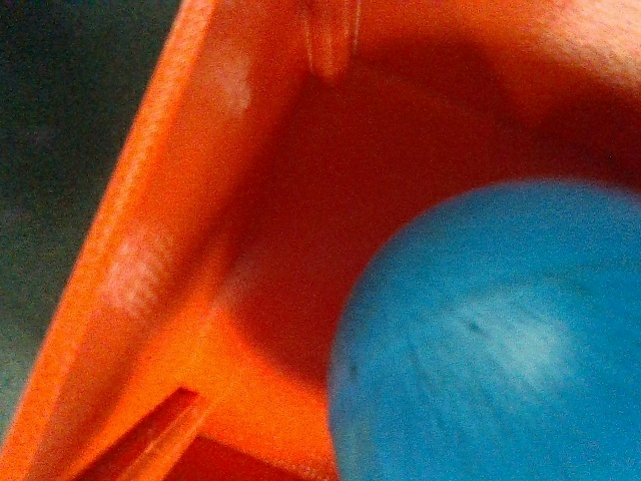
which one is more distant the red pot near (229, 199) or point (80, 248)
Looks like point (80, 248).
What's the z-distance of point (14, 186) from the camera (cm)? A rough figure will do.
It's 14 cm away.
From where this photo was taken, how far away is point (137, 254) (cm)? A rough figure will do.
Estimated at 7 cm.
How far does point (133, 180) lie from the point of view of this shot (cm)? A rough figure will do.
Estimated at 6 cm.
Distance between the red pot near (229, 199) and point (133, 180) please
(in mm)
Best guess: 47 mm.
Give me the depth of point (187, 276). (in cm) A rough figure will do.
About 10 cm.
